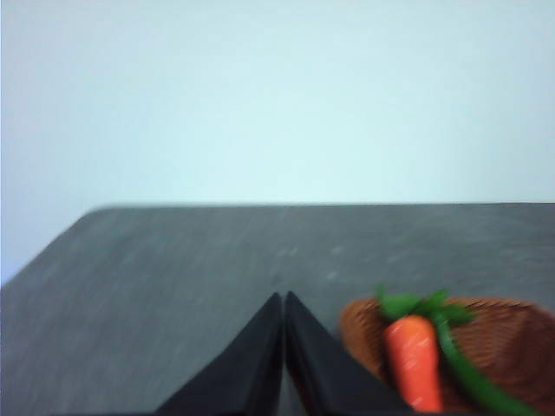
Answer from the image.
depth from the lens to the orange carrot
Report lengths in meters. 0.322 m.
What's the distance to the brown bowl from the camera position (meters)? 0.371 m.
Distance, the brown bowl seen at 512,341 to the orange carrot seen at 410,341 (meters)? 0.122 m.
